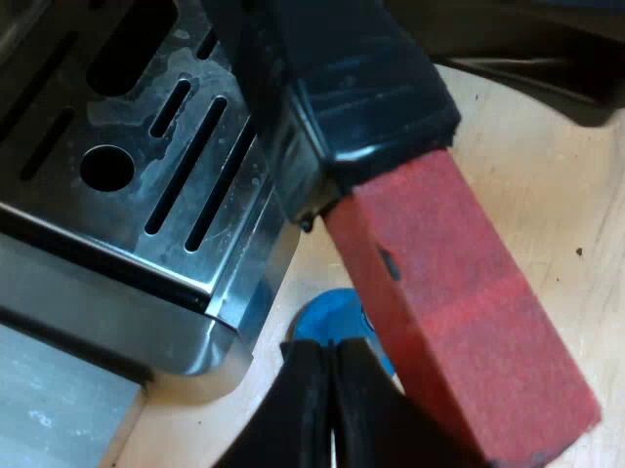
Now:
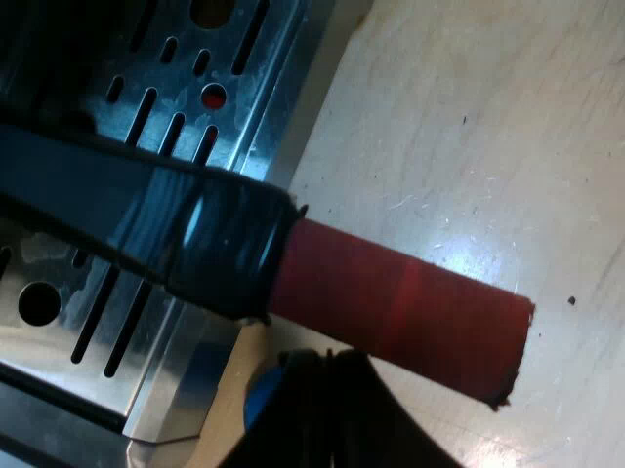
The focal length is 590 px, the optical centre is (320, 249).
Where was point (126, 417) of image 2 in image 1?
[210, 296]
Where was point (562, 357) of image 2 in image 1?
[577, 300]
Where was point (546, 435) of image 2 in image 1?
[574, 370]
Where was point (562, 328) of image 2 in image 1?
[574, 275]
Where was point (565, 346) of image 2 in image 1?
[579, 291]
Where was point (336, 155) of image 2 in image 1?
hidden
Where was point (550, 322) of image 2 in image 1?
[564, 269]
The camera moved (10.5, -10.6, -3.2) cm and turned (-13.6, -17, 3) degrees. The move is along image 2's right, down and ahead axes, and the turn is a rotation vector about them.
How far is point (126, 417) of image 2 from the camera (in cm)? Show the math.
In image 1: (210, 296)
Lens distortion: small
Without the rotation = (210, 296) rotated by (13.6, 17, -3) degrees = (386, 155)
Disparity in y = 155 - 417 = -262 px
Pixels from centre = 155 - 249 = -94 px
Depth = (focal length * move down - pixels from centre * move ahead) / disparity = (590 * (-10.6) - (-94) * (-3.2)) / (-262) = (-6254 - 300.8) / (-262) = -6554.8 / (-262) = 25.0 cm
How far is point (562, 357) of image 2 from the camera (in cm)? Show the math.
In image 1: (577, 300)
Lens distortion: small
Without the rotation = (577, 300) rotated by (13.6, 17, -3) degrees = (829, 132)
Disparity in x = 829 - 562 = 267 px
Pixels from centre = 829 - 320 = 509 px
Depth = (focal length * move right - pixels from centre * move ahead) / disparity = (590 * 10.5 - 509 * (-3.2)) / 267 = (6195 - (-1628.8)) / 267 = 7823.8 / 267 = 29.3 cm
